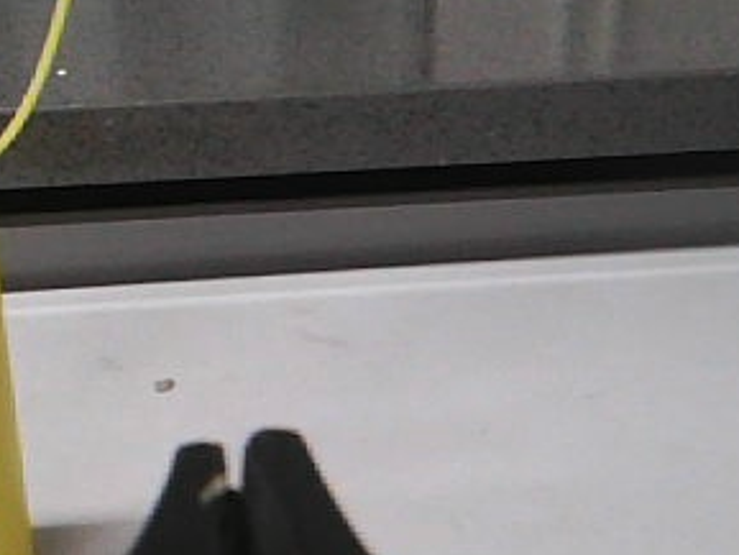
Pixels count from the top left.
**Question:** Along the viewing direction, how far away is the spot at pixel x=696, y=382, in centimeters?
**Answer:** 54.3 cm

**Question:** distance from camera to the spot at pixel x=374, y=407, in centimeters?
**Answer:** 52.3 cm

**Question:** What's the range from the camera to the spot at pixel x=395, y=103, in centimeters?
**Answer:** 57.9 cm

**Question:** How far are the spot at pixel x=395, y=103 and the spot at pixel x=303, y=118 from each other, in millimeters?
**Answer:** 43 mm

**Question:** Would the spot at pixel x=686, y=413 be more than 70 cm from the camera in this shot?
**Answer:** no

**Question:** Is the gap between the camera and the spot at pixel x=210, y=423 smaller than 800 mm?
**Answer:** yes

